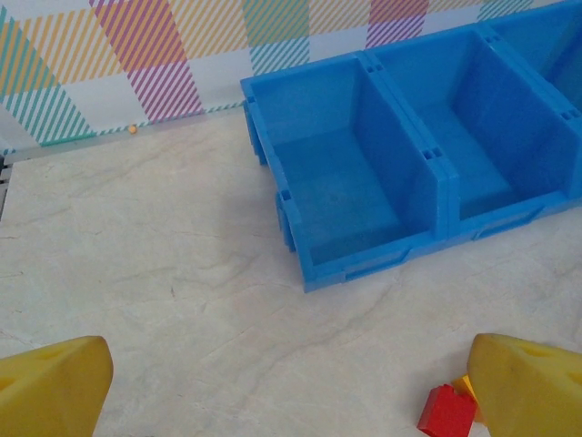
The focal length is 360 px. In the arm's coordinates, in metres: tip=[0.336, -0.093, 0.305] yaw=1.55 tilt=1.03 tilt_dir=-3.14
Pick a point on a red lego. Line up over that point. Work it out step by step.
Red lego: pixel (447, 412)
Going straight down, the gripper lands at: (300, 424)
Gap right in the picture ~ 0.128 m
Gap up in the picture ~ 0.005 m
Picture right, in the arm's axes = (cos(yaw), sin(yaw)) = (cos(1.55), sin(1.55)) = (0.021, 1.000)
Picture up, in the arm's axes = (-sin(yaw), cos(yaw)) = (-1.000, 0.021)
Move = gap right * picture right + gap up * picture up = 0.128 * (0.021, 1.000) + 0.005 * (-1.000, 0.021) = (-0.002, 0.128) m
Target = tip + move = (0.336, -0.093) + (-0.002, 0.128) = (0.334, 0.035) m
Distance to move = sqrt((-0.002)**2 + 0.128**2) = 0.128 m
Lined up to begin with (within 0.02 m)? 0.128 >= 0.02, so no
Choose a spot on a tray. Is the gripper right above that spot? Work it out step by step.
Tray: pixel (364, 182)
Going straight down, the gripper lands at: (300, 424)
Gap right in the picture ~ 0.090 m
Gap up in the picture ~ 0.269 m
Picture right, in the arm's axes = (cos(yaw), sin(yaw)) = (cos(1.55), sin(1.55)) = (0.021, 1.000)
Picture up, in the arm's axes = (-sin(yaw), cos(yaw)) = (-1.000, 0.021)
Move = gap right * picture right + gap up * picture up = 0.090 * (0.021, 1.000) + 0.269 * (-1.000, 0.021) = (-0.267, 0.096) m
Target = tip + move = (0.336, -0.093) + (-0.267, 0.096) = (0.069, 0.003) m
Distance to move = sqrt((-0.267)**2 + 0.096**2) = 0.284 m
Lined up (within 0.02 m)? 0.284 >= 0.02, so no
